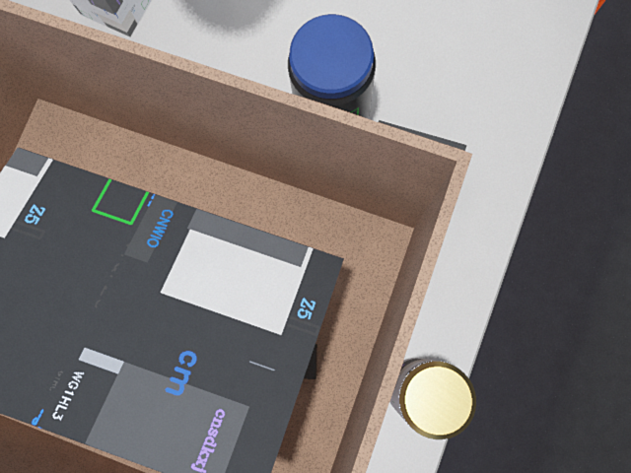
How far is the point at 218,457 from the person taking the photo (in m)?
0.38

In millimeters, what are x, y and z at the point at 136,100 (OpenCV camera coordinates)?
(-139, -106, 495)

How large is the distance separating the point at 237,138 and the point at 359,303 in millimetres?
187

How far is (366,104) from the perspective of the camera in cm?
52.3

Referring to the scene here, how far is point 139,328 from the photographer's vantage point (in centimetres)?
40.9

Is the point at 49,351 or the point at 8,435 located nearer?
the point at 49,351

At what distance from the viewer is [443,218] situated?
0.37 m

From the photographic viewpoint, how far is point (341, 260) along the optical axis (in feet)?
1.45

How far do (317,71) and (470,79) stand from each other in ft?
0.69

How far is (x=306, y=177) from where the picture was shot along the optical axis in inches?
21.45

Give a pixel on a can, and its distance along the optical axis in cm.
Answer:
(434, 398), 43.6 cm

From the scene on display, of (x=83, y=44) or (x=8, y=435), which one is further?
(x=8, y=435)

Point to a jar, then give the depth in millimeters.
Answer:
(333, 63), 470 millimeters

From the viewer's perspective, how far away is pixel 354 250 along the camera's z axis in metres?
0.58

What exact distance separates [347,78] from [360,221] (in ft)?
0.52

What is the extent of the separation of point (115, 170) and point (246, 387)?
299 mm

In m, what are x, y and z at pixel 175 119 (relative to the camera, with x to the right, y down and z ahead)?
(-0.113, -0.094, 0.512)

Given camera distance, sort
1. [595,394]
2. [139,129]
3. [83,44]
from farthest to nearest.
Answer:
[139,129] > [595,394] > [83,44]

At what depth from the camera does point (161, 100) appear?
47.0 centimetres
